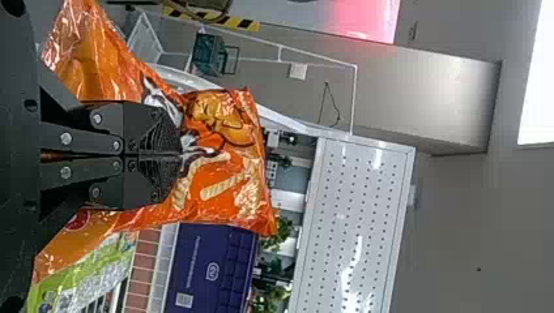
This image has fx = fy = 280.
sensor-to-spot at (420, 136) distance (metres): 2.17
sensor-to-spot at (234, 38) distance (metres): 2.18
sensor-to-spot at (435, 249) distance (metres): 2.59
sensor-to-spot at (370, 18) distance (metres): 2.29
